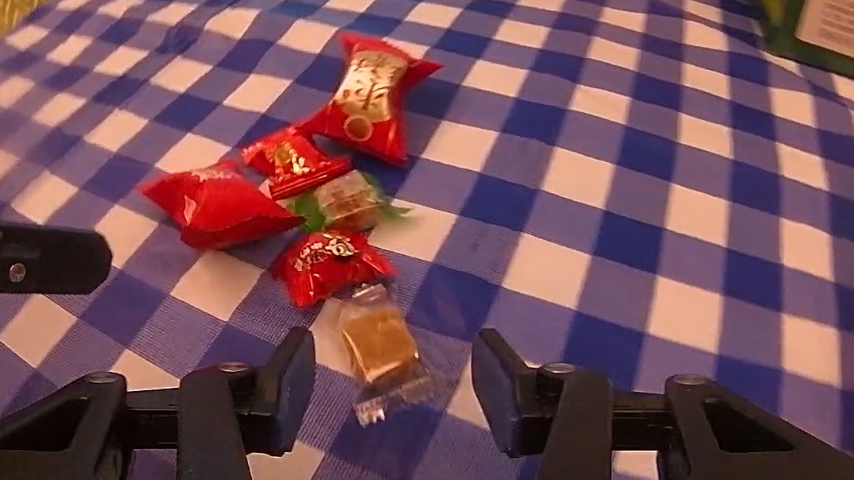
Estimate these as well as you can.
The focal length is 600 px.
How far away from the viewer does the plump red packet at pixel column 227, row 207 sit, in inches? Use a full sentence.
The plump red packet at pixel column 227, row 207 appears at a camera distance of 8.5 inches.

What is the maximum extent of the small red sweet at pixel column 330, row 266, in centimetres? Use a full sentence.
Measured end to end, the small red sweet at pixel column 330, row 266 is approximately 3.7 centimetres.

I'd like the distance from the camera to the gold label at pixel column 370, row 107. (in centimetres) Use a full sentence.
The camera is separated from the gold label at pixel column 370, row 107 by 25.5 centimetres.

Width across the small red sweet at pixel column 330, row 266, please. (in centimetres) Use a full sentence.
The true width of the small red sweet at pixel column 330, row 266 is 2.5 centimetres.

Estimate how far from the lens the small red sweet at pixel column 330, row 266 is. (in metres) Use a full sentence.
The small red sweet at pixel column 330, row 266 appears at a camera distance of 0.204 metres.

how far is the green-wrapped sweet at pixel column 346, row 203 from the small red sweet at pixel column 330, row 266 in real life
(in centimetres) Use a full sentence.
The real-world distance between the small red sweet at pixel column 330, row 266 and the green-wrapped sweet at pixel column 346, row 203 is approximately 3.2 centimetres.

